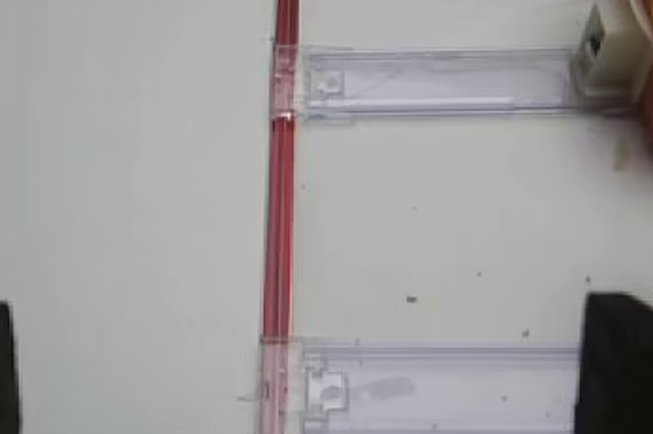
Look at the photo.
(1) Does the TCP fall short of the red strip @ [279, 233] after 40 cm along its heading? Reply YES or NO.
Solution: NO
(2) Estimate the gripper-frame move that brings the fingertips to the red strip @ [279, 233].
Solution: left by 0.4 cm; down by 9.7 cm; forward by 22.8 cm
